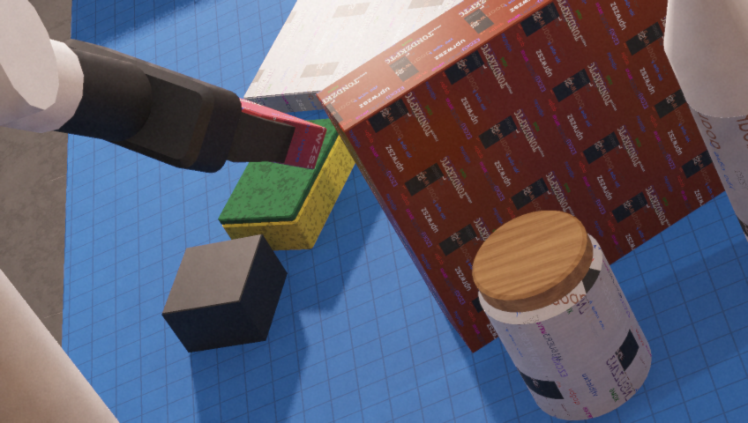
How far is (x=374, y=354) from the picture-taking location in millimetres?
1355

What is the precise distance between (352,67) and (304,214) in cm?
17.4

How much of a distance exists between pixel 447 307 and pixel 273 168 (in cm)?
26.1

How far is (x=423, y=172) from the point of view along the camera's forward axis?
4.030 feet

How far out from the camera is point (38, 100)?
1001 mm

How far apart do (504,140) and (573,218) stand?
0.080m

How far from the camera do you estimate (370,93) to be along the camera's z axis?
121.0 cm

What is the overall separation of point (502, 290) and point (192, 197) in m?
0.472

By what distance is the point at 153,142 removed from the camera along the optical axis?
3.717ft

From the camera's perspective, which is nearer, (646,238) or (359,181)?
(646,238)

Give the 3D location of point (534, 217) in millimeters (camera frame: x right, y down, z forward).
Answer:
(97, 3, 1204)

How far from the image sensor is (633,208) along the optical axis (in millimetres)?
1302

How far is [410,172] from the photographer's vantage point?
4.018 ft

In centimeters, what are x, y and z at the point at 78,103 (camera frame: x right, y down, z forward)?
(-15.8, -5.8, 106.7)

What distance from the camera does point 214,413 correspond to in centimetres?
138.1

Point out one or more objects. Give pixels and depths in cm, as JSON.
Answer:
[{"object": "sponge", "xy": [288, 196], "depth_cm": 146.3}, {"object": "jar", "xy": [561, 315], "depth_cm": 116.4}]

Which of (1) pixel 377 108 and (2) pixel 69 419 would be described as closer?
(2) pixel 69 419

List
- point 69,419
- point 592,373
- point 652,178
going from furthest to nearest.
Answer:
point 652,178 → point 592,373 → point 69,419
